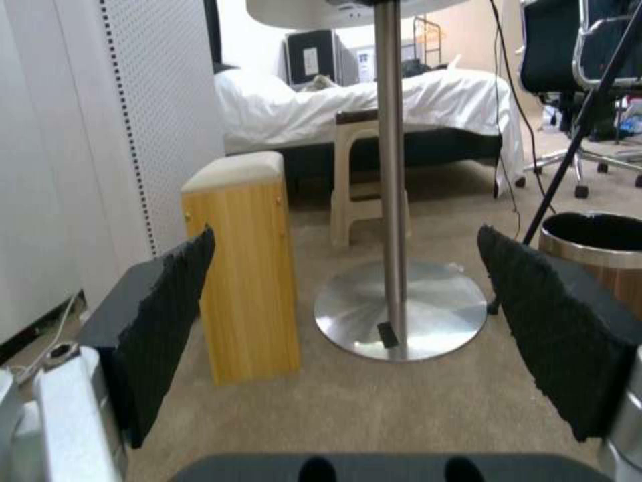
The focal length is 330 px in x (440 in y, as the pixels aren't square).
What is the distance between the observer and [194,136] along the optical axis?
114.0 cm

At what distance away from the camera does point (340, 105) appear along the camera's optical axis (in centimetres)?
188.1

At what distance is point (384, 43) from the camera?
849 mm

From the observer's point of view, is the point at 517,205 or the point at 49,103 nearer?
the point at 49,103

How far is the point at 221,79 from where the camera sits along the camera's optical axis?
78.38 inches

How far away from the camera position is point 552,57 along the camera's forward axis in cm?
173.6

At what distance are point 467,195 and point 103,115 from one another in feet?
5.927

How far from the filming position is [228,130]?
200.1 centimetres

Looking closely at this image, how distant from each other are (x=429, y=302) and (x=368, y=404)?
1.263 feet

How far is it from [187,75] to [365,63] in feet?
13.734

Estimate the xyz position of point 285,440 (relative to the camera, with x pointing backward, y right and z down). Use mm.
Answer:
(-690, -79, 324)

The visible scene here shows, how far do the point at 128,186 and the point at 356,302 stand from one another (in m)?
0.724

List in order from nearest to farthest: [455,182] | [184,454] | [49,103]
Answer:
[184,454]
[49,103]
[455,182]

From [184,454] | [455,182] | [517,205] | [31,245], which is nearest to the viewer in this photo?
[184,454]

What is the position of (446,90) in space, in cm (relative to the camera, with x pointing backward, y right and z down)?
(-178.0, 68.1, -61.2)

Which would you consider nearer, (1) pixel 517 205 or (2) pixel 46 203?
(2) pixel 46 203

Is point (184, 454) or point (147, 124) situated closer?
point (184, 454)

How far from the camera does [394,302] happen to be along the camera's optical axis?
3.391ft

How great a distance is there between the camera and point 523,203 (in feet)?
5.657

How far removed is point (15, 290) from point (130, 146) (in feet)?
2.268

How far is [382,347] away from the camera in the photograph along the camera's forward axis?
0.874 m

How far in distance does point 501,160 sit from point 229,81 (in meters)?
1.610

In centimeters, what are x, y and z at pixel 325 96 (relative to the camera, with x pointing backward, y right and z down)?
(-189.3, 1.5, -62.2)
